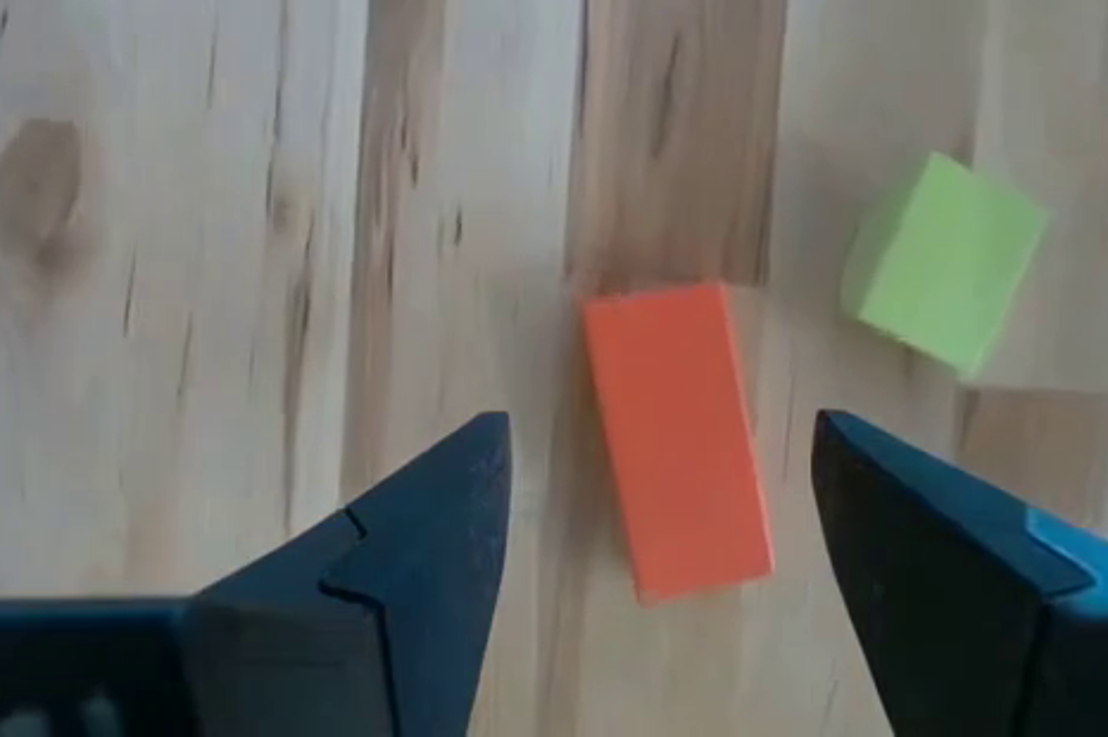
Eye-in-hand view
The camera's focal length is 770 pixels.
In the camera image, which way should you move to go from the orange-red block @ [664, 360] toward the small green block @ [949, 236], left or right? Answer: right
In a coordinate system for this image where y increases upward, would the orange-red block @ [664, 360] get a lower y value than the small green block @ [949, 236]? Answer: yes
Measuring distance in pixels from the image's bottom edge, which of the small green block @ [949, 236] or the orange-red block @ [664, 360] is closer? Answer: the orange-red block
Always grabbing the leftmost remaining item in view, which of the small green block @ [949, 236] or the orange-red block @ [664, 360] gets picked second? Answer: the small green block
